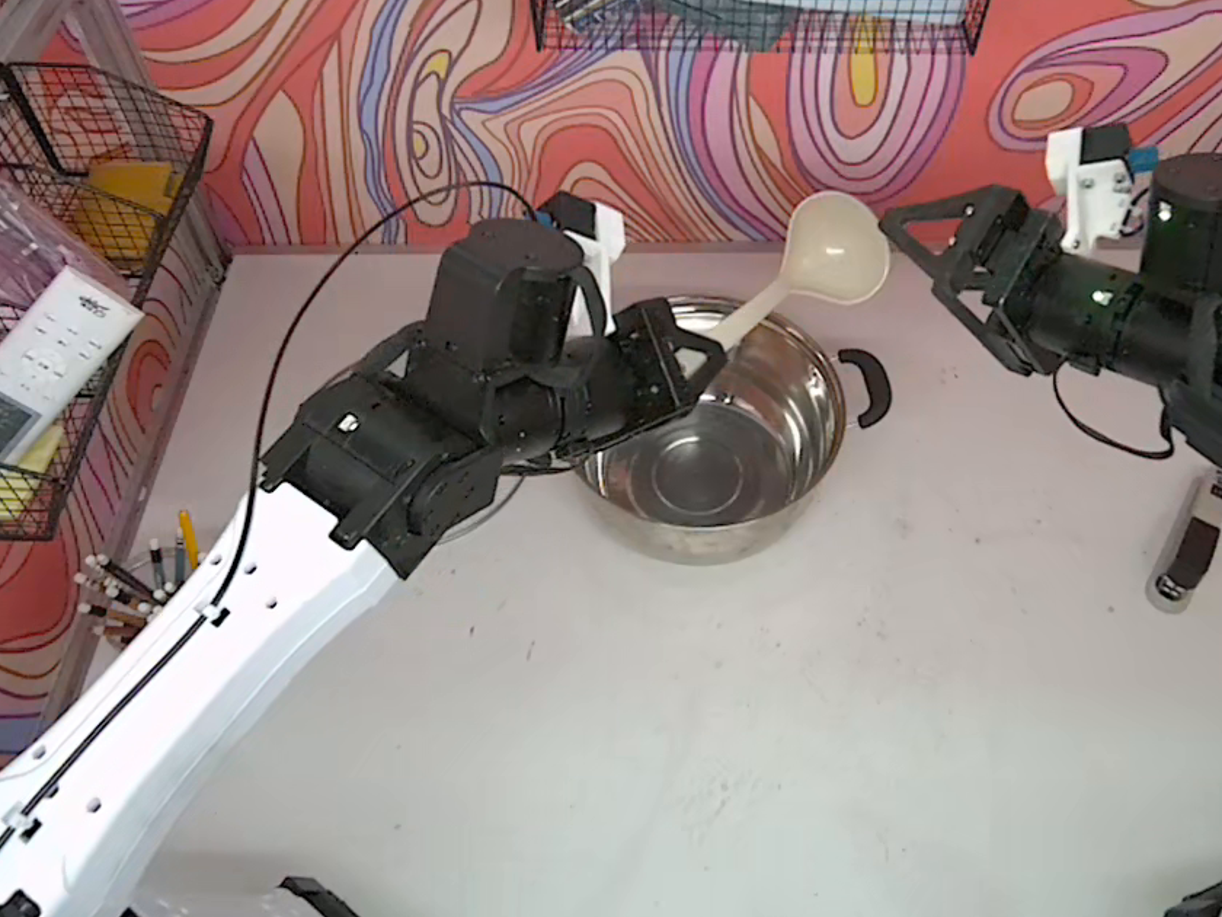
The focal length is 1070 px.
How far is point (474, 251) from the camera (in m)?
0.491
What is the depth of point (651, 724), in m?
0.886
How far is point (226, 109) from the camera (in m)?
1.112
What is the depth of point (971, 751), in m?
0.868
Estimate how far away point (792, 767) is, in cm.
86.1
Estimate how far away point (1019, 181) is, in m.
1.208
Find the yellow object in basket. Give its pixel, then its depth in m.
(120, 203), 0.792 m
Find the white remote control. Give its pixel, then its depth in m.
(58, 342), 0.693 m
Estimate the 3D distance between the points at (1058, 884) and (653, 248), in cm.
76.5
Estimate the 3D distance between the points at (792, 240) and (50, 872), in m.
0.605
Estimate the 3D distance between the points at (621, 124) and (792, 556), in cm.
49.0
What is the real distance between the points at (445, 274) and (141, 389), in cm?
77.3
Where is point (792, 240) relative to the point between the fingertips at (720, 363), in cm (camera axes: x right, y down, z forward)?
6.1, -9.2, 14.2
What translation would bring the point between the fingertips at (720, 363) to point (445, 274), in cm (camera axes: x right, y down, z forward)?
-13.5, -4.3, -19.2
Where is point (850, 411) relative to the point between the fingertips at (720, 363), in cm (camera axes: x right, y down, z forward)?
12.6, 4.6, 26.3
